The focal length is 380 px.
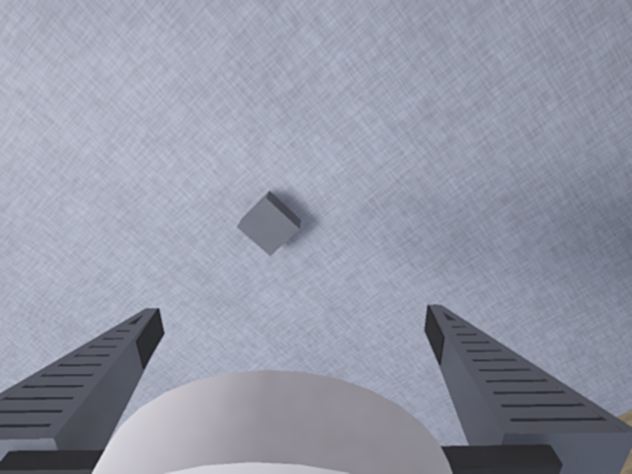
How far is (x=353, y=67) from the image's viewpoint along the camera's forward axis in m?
0.22

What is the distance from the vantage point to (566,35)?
0.700ft

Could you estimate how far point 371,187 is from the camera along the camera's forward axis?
25.3 centimetres

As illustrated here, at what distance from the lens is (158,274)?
28.4cm

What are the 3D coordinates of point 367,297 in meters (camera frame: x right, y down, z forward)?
(0.040, 0.047, 0.288)

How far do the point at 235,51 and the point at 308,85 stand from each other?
0.153 ft

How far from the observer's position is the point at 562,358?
0.31 meters

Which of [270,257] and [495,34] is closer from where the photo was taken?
[495,34]

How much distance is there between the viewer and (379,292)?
286 millimetres

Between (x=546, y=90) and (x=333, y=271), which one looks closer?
(x=546, y=90)

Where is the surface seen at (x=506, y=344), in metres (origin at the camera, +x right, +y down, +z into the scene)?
(0.153, 0.086, 0.303)

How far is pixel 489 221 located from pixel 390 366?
5.65 inches

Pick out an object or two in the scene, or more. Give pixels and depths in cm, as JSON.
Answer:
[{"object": "block", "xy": [270, 223], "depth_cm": 24.7}]

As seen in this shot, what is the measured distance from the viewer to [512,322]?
29.4 cm

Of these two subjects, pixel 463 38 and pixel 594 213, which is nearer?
pixel 463 38

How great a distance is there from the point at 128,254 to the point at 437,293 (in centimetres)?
23.3

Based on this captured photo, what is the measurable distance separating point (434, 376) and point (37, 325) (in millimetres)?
331

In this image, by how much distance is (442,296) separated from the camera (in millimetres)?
286
